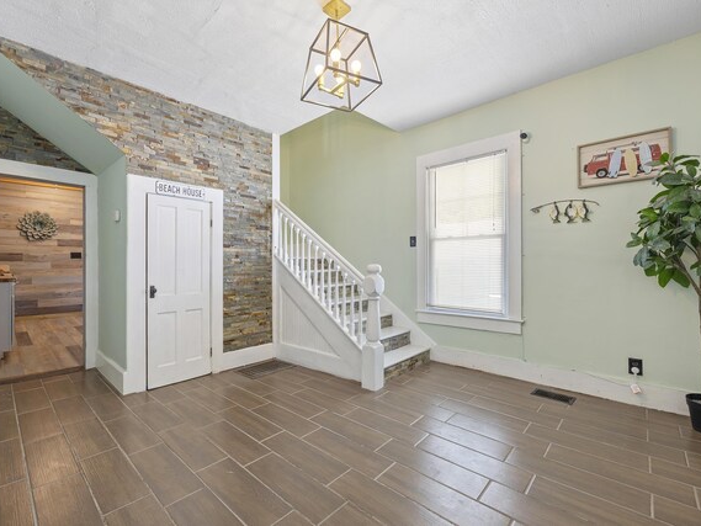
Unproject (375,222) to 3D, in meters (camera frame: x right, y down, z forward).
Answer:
(0.33, -0.56, 4.70)

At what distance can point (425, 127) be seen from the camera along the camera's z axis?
420 cm

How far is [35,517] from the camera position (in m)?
1.59

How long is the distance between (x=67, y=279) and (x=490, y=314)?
27.5ft

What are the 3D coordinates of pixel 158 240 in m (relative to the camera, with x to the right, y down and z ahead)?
(-1.89, -0.22, 3.30)

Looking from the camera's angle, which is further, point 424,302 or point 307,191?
point 307,191

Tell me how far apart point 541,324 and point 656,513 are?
6.15 feet

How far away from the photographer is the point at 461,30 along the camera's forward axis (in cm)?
257

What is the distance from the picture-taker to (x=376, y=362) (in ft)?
10.5

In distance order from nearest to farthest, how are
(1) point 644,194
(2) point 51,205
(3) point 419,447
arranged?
(3) point 419,447
(1) point 644,194
(2) point 51,205

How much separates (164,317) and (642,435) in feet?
13.3

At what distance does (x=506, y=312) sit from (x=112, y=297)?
4088mm

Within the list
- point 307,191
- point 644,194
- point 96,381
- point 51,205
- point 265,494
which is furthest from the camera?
point 51,205

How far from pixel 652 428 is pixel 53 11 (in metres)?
5.13

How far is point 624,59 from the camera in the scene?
2988 millimetres

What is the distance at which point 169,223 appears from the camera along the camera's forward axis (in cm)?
337

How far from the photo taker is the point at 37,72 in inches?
105

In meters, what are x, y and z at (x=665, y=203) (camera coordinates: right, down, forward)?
(2.17, -0.41, 2.41)

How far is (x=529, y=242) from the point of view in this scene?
347 cm

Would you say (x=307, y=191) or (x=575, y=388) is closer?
(x=575, y=388)

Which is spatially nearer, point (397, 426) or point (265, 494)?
point (265, 494)

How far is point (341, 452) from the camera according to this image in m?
2.18

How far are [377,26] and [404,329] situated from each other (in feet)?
10.5
